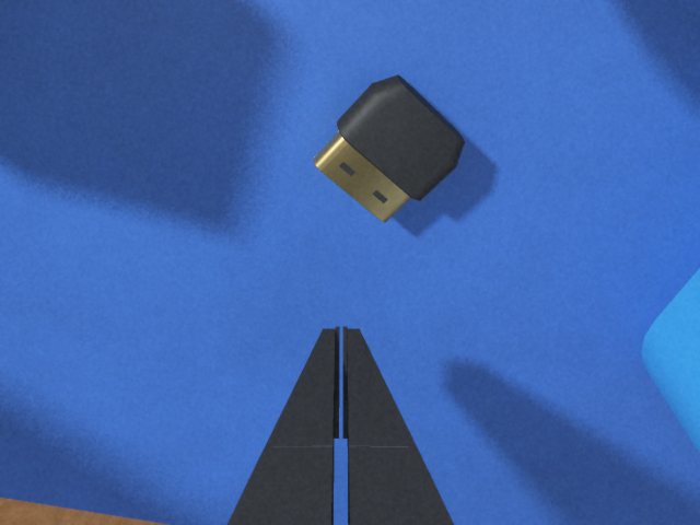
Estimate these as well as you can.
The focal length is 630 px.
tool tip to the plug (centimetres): 5.3
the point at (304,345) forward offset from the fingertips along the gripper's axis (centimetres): 3.1
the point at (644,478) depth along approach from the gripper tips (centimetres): 3.2
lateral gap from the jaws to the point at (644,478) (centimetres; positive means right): 11.7
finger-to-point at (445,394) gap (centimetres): 6.8
